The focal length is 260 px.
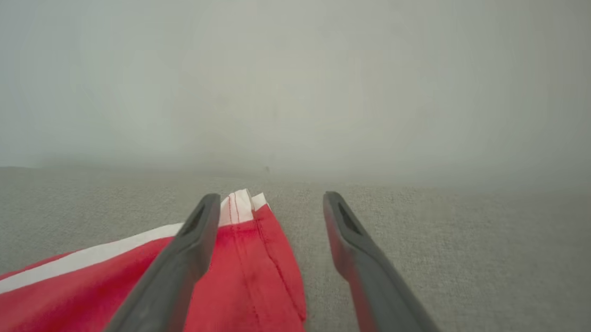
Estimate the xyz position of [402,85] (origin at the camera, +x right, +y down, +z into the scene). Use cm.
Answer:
(11.4, -8.6, 29.2)

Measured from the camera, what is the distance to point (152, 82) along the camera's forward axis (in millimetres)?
353

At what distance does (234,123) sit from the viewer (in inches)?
14.35

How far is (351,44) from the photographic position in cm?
28.0

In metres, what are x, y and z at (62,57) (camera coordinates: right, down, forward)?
(-0.331, -0.155, 0.357)

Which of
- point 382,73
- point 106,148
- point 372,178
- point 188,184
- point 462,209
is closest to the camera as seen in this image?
point 462,209

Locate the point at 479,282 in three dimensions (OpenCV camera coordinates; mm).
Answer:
(99, 62, 135)

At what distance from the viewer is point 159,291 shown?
0.062m

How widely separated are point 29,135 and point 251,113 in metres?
0.483

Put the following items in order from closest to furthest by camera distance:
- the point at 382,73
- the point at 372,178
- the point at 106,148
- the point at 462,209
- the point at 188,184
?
the point at 462,209, the point at 188,184, the point at 382,73, the point at 372,178, the point at 106,148

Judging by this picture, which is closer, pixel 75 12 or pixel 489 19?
pixel 489 19

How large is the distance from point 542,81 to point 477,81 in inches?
2.29

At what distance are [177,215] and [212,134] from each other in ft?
0.659

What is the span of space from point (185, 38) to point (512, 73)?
347mm

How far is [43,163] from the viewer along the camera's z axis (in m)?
0.517

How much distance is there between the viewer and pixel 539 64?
0.256m

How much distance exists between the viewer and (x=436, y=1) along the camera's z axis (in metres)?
0.246

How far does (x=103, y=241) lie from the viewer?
0.608 ft

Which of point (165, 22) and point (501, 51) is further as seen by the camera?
point (165, 22)

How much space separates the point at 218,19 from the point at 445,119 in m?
0.274

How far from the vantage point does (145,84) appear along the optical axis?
356mm

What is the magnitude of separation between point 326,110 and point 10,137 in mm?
651

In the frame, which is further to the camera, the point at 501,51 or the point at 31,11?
the point at 31,11
